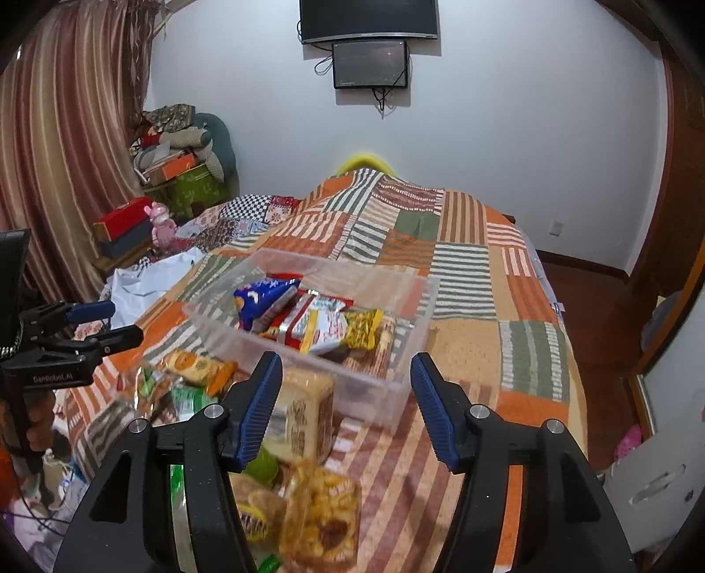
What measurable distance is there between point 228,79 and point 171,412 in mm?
1892

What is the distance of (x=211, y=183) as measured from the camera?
149.7 centimetres

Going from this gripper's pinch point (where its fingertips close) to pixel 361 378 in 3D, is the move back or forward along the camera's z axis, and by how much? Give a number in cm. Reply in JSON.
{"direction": "forward", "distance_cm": 6.4}

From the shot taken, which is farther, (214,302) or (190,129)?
(190,129)

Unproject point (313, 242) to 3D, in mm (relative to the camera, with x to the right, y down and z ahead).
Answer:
(-69, -108, 581)

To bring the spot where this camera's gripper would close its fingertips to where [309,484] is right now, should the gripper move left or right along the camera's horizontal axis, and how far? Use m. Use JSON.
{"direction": "left", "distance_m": 0.024}

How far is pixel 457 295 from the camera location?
42.6 cm

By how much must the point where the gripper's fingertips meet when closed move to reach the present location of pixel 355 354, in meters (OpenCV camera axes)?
(0.010, 0.026, 0.142)

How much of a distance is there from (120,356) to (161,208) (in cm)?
86.2

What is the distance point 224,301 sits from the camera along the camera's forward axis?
33.0 centimetres

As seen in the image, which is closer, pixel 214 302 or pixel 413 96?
pixel 214 302

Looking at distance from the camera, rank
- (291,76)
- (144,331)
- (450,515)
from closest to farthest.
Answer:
(450,515), (144,331), (291,76)

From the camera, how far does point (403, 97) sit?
1155mm

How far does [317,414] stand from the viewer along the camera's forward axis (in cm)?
18.0

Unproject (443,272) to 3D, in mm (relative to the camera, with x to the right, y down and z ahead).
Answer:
(191, -39, 504)

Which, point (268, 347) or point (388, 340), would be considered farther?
point (388, 340)

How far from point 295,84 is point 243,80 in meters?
0.374

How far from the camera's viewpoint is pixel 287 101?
4.255 feet

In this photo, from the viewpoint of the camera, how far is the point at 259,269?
37.8cm

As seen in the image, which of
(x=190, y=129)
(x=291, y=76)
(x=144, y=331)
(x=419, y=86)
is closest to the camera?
(x=144, y=331)

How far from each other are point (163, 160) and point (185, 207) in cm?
34.3

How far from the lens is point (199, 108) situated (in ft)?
4.544

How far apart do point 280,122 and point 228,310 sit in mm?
1507

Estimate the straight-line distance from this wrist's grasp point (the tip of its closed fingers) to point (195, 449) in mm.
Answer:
83

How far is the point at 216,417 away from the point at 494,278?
50.5 cm

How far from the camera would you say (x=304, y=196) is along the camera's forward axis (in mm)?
1674

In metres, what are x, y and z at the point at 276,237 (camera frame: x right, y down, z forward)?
(-0.160, -0.128, 0.612)
